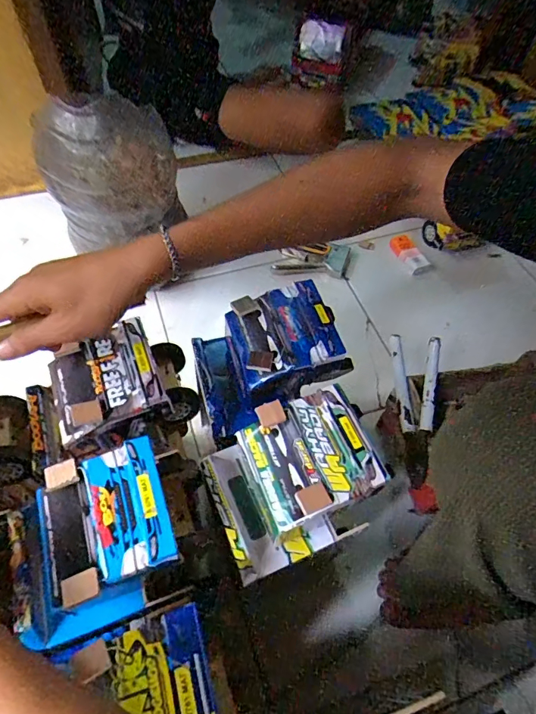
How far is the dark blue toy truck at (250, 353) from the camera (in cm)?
47.5
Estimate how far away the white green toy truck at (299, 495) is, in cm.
40.4
